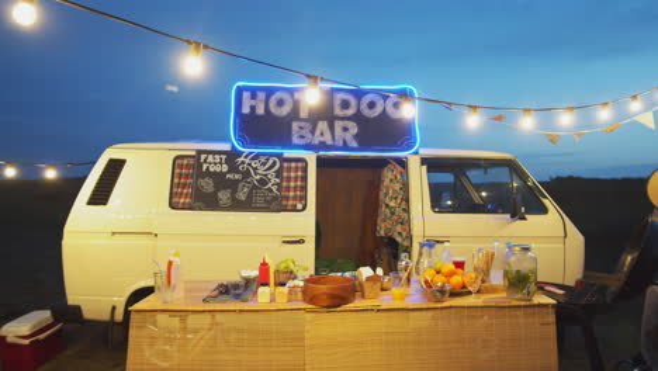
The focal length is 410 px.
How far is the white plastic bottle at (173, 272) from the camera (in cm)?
298.8
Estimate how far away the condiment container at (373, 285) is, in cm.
310.4
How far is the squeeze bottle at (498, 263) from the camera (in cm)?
347.0
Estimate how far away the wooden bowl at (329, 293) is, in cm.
288.6
